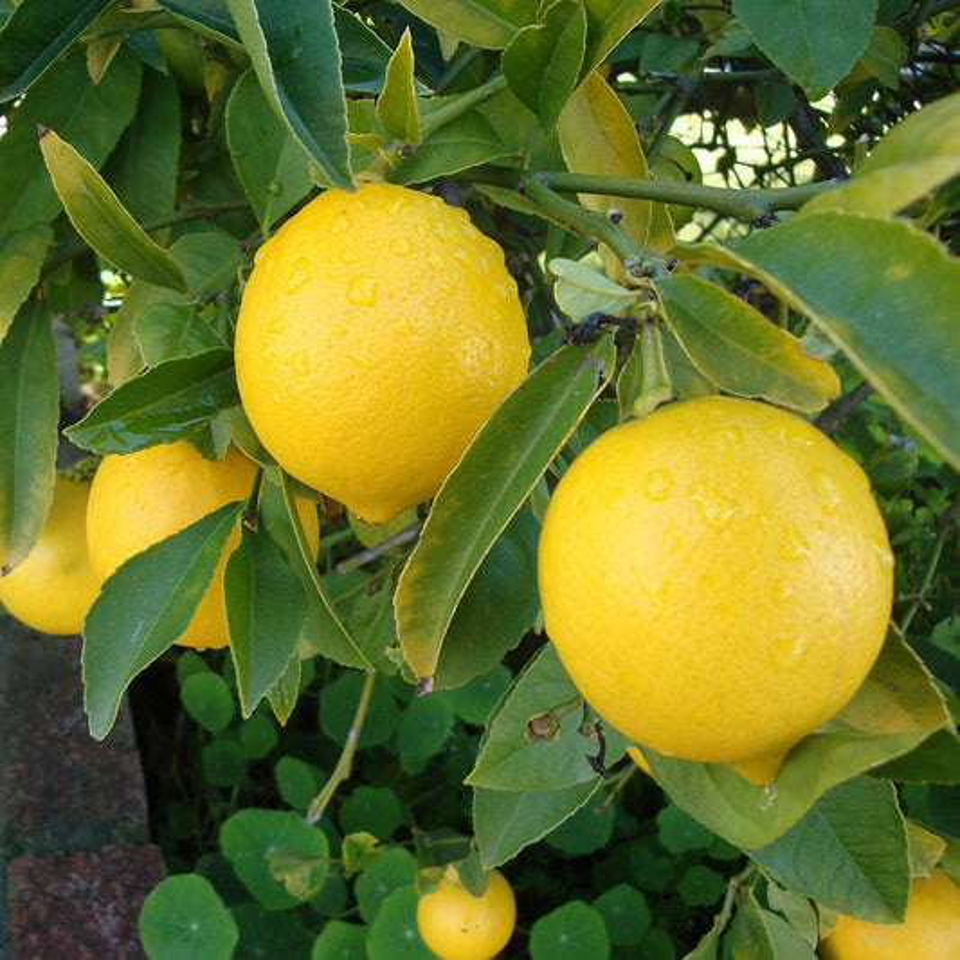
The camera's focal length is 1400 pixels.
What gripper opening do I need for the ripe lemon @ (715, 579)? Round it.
3 inches
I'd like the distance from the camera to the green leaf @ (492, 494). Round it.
11 inches
